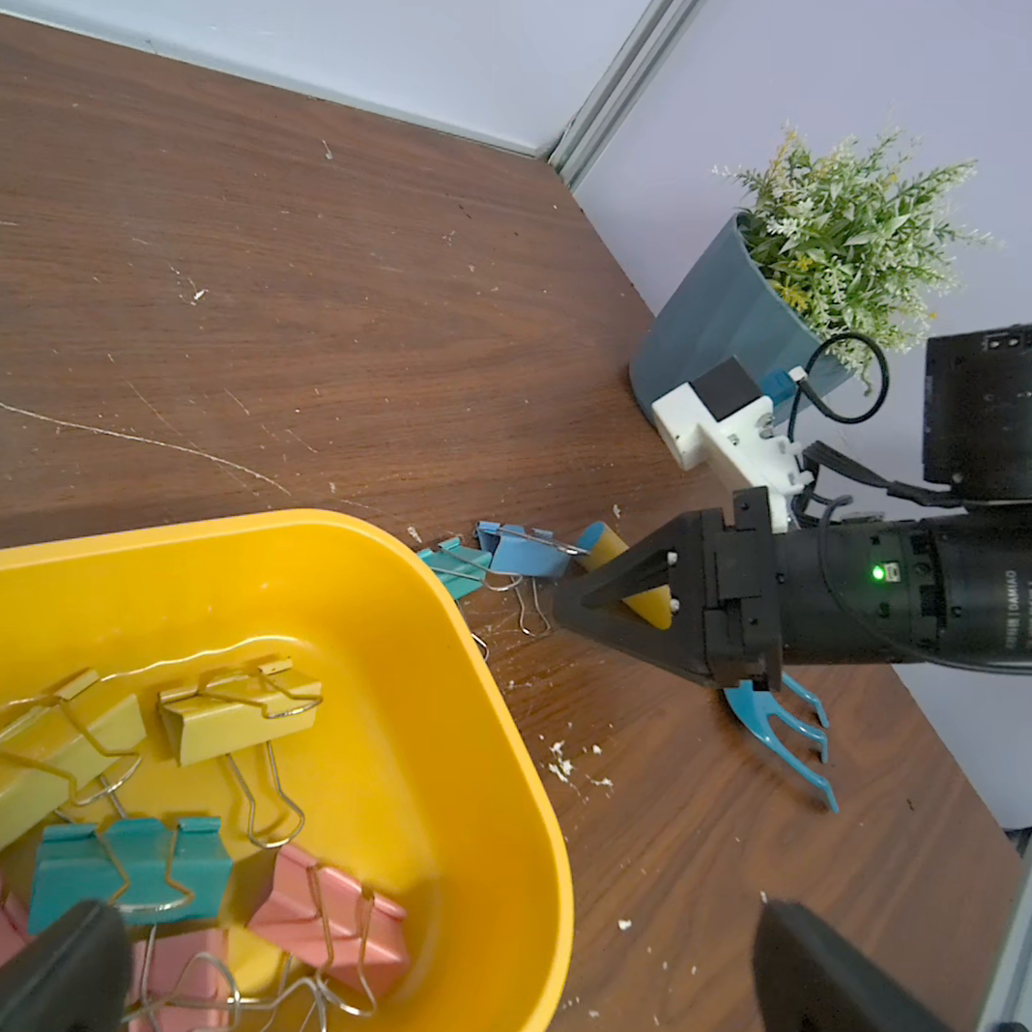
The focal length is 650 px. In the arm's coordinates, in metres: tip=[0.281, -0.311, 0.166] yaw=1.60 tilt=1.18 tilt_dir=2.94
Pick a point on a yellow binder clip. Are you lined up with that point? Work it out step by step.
Yellow binder clip: at (246, 706)
Spot straight below the gripper: (206, 990)
Error right in the picture ~ -0.004 m
Error up in the picture ~ 0.076 m
Picture right, in the arm's axes = (cos(yaw), sin(yaw)) = (cos(1.60), sin(1.60)) = (-0.029, 1.000)
Picture up, in the arm's axes = (-sin(yaw), cos(yaw)) = (-1.000, -0.029)
Move = error right * picture right + error up * picture up = -0.004 * (-0.029, 1.000) + 0.076 * (-1.000, -0.029) = (-0.076, -0.006) m
Goal = tip + move = (0.281, -0.311) + (-0.076, -0.006) = (0.205, -0.317) m
Length of the move = sqrt((-0.076)**2 + (-0.006)**2) = 0.076 m
Lined up (within 0.02 m)? 0.076 >= 0.02, so no
